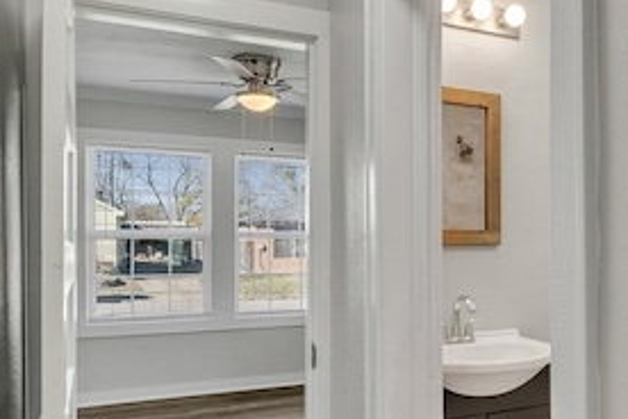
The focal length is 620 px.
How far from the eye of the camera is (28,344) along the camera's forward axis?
2.09 metres

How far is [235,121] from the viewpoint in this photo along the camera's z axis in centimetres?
594

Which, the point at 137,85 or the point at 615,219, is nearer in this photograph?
the point at 615,219

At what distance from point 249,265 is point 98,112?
5.61 feet

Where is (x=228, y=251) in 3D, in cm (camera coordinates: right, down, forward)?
(-69, 40, 594)

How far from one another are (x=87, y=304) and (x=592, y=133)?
535 cm

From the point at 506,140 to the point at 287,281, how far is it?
3902 mm

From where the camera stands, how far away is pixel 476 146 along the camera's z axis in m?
2.44

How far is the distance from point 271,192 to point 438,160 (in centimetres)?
441

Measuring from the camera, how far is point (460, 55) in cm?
247

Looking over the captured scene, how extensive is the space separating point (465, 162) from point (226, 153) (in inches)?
148

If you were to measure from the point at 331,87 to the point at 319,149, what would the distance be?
0.72 feet

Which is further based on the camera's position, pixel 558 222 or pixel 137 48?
pixel 137 48

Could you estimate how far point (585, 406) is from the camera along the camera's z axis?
80 cm

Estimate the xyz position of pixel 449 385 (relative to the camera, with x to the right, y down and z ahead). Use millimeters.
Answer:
(446, 584, 1976)

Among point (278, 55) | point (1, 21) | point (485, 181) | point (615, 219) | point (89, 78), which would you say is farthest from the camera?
point (89, 78)

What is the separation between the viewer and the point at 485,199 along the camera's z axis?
7.94 ft

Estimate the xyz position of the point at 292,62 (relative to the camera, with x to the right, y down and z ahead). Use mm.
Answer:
(-96, -1009, 4617)

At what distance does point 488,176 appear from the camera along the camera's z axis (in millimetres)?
2428

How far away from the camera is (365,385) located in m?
1.79

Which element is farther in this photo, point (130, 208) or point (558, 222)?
point (130, 208)

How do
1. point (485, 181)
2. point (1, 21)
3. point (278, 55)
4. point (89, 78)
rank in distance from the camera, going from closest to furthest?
point (1, 21)
point (485, 181)
point (278, 55)
point (89, 78)

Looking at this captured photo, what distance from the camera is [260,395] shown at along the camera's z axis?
18.5 ft
